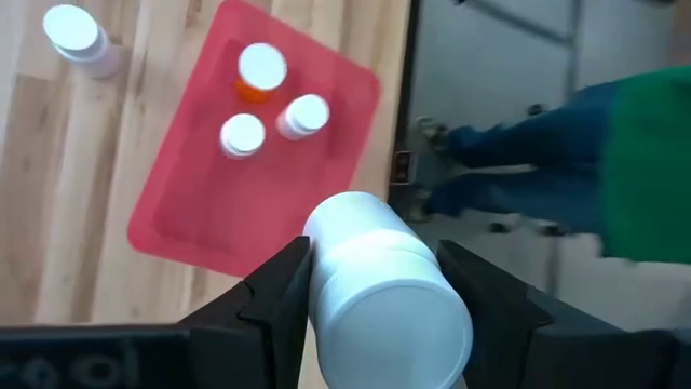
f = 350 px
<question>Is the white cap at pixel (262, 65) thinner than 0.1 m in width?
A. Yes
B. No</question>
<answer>A</answer>
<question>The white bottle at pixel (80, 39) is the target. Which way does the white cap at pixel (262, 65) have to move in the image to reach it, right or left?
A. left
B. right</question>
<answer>A</answer>
